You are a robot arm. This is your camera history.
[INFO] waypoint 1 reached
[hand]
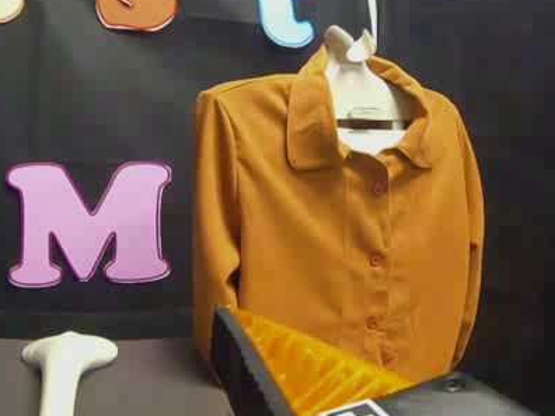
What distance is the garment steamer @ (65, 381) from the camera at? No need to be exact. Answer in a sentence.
The camera is separated from the garment steamer @ (65, 381) by 42 cm.
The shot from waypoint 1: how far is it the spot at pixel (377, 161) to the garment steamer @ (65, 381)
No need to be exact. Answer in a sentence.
The distance of the spot at pixel (377, 161) from the garment steamer @ (65, 381) is about 45 cm.
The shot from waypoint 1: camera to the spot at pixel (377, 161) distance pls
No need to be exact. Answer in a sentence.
Relative to the camera, the spot at pixel (377, 161) sits at a depth of 55 cm.
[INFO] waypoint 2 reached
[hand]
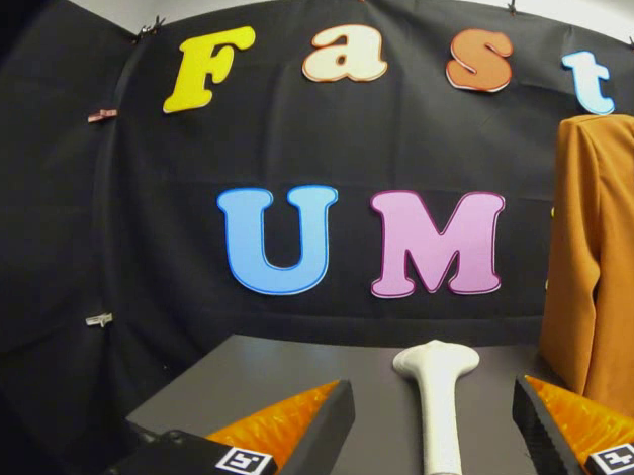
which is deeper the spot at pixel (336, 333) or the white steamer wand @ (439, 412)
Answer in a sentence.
Depth comparison of the spot at pixel (336, 333) and the white steamer wand @ (439, 412): the farther is the spot at pixel (336, 333).
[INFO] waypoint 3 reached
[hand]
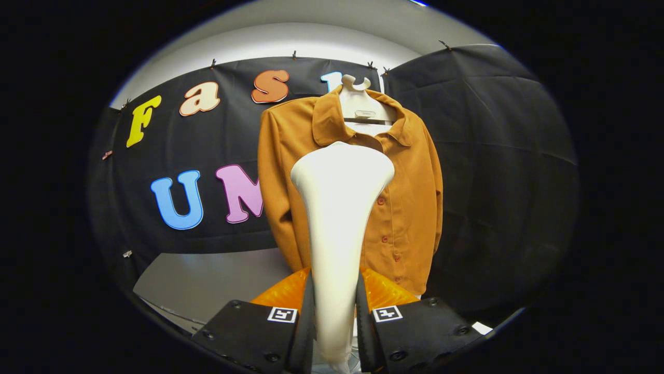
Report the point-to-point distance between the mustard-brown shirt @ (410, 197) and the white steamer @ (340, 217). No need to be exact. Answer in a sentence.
The 3D distance between the mustard-brown shirt @ (410, 197) and the white steamer @ (340, 217) comes to 30 cm.
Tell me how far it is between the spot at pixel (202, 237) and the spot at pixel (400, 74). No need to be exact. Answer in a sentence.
The Euclidean distance from the spot at pixel (202, 237) to the spot at pixel (400, 74) measures 174 cm.
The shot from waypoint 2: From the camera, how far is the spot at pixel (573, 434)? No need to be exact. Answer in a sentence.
The distance from the camera to the spot at pixel (573, 434) is 6 cm.
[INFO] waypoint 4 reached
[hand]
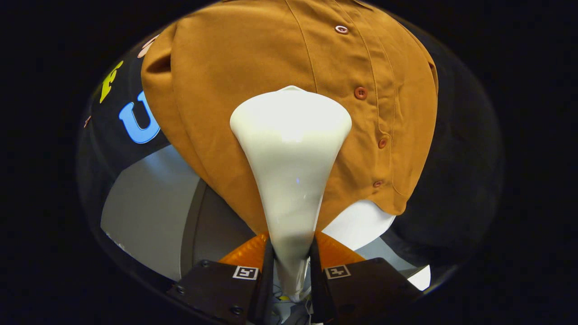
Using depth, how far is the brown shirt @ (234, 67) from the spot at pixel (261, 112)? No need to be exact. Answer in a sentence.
A string stretched from the brown shirt @ (234, 67) to the spot at pixel (261, 112) would measure 6 cm.
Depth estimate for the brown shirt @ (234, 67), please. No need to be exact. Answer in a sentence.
The image puts the brown shirt @ (234, 67) at a depth of 9 cm.
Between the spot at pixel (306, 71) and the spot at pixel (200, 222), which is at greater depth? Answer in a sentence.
Ranking the spot at pixel (306, 71) and the spot at pixel (200, 222) by depth, the farther comes out as the spot at pixel (200, 222).
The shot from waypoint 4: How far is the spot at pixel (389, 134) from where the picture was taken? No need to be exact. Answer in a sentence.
Relative to the camera, the spot at pixel (389, 134) sits at a depth of 15 cm.
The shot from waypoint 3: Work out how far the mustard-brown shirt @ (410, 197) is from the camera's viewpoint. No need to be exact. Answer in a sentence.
The z-distance from the camera to the mustard-brown shirt @ (410, 197) is 37 cm.
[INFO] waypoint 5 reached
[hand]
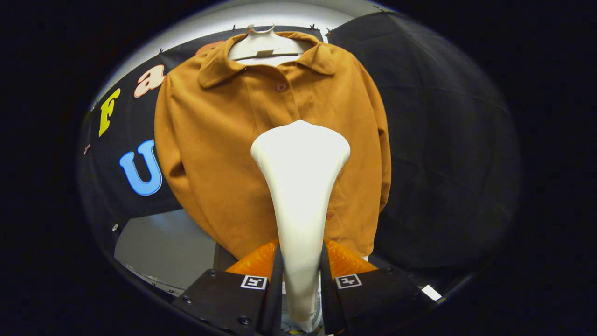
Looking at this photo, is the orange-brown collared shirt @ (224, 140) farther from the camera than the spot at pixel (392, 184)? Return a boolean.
False
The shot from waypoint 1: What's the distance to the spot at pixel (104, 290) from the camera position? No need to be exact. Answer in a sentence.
The camera is separated from the spot at pixel (104, 290) by 97 cm.
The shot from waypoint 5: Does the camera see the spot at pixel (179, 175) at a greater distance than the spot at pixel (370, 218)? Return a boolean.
False
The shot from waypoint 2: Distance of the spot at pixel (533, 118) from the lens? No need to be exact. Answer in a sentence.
The range from the camera to the spot at pixel (533, 118) is 78 cm.
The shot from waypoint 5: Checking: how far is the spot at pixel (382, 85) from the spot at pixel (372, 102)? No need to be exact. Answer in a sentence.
The direct distance between the spot at pixel (382, 85) and the spot at pixel (372, 102) works out to 55 cm.
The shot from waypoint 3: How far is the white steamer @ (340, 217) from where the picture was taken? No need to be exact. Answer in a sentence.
In camera coordinates, the white steamer @ (340, 217) has a depth of 12 cm.
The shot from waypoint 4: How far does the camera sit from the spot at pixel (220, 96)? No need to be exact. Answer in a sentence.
The camera sees the spot at pixel (220, 96) at a depth of 11 cm.
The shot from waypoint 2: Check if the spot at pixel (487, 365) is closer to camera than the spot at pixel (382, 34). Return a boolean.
True
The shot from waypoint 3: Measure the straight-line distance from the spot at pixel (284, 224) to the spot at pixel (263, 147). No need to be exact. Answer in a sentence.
A string stretched from the spot at pixel (284, 224) to the spot at pixel (263, 147) would measure 17 cm.
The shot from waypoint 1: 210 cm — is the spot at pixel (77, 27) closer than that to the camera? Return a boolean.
True
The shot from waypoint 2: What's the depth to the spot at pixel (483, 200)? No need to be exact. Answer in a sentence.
The distance between the lens and the spot at pixel (483, 200) is 81 cm.
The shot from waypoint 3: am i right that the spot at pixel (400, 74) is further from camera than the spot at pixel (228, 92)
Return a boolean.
True
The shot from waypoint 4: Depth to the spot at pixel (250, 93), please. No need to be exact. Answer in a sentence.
Looking through the camera, the spot at pixel (250, 93) is about 11 cm away.
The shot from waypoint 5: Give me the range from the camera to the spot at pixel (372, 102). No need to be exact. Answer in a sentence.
The z-distance from the camera to the spot at pixel (372, 102) is 26 cm.
